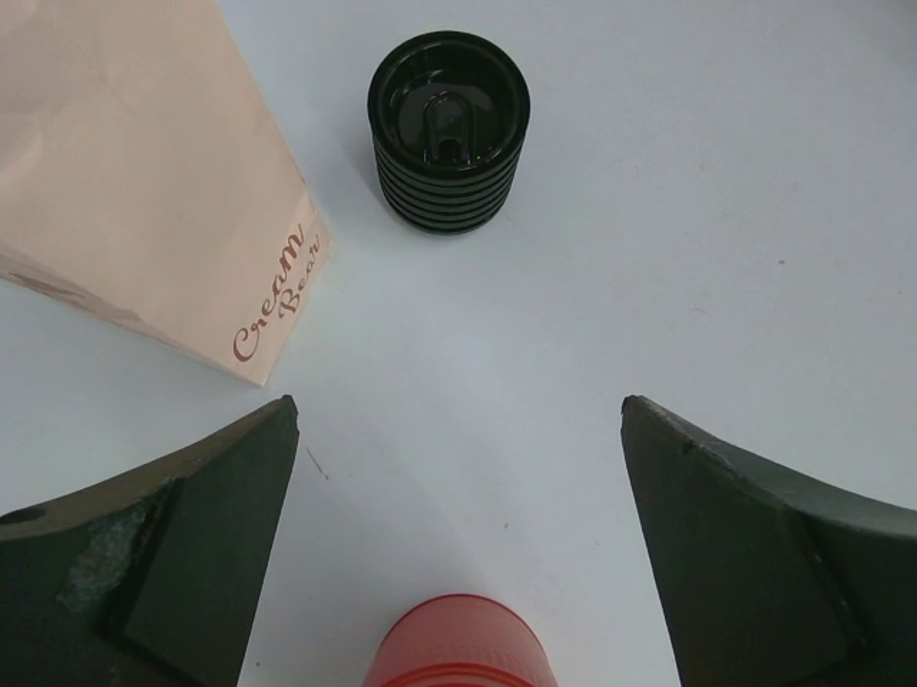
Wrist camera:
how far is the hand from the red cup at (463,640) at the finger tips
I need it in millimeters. 133 mm
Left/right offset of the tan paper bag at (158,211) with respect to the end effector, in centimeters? Left: 11.3 cm
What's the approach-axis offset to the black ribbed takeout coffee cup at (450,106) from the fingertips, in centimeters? 23.5 cm
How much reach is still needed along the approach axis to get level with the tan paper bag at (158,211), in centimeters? 9.2 cm
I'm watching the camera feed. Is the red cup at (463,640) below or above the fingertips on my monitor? Below
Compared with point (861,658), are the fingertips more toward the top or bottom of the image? Top
